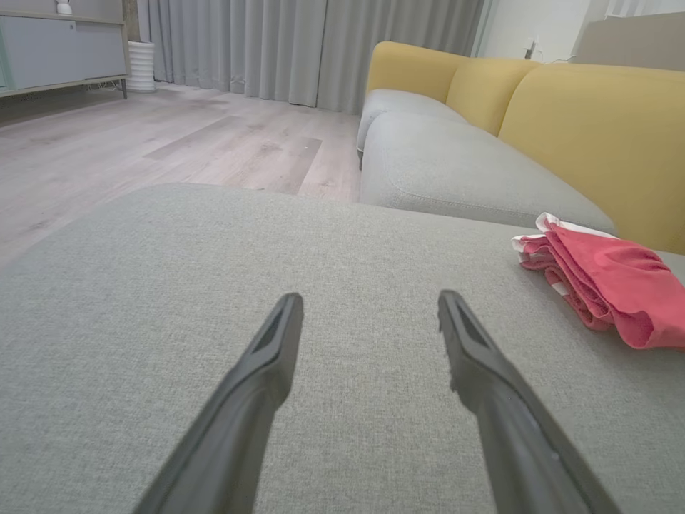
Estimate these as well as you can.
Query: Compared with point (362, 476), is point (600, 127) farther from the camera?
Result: Yep.
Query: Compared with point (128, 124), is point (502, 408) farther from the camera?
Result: Nope.
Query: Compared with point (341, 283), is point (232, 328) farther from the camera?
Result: Nope.
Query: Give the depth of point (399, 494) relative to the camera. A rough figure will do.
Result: 179 mm.
